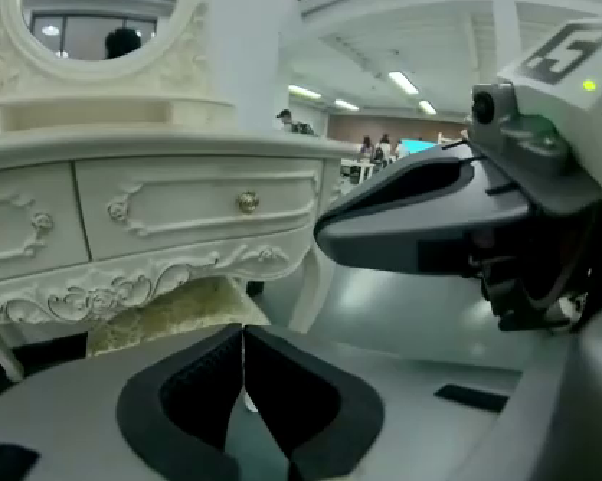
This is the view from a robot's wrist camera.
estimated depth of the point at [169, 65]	390 mm.
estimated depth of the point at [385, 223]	105 mm.
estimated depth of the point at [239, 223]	297 mm.
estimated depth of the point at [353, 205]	125 mm.
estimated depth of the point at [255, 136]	241 mm.
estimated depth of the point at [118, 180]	166 mm.
